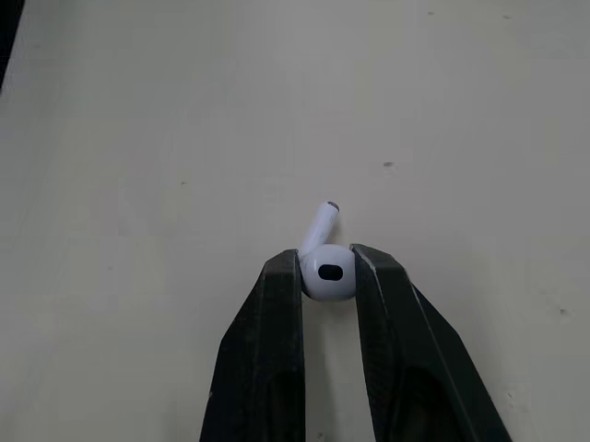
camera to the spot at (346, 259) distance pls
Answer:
3.7 in
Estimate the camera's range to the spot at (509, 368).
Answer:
4.0 in
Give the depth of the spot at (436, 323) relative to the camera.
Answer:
2.7 in
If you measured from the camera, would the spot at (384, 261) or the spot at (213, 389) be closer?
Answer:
the spot at (213, 389)
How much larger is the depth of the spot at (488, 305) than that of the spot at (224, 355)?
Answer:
1.6 in
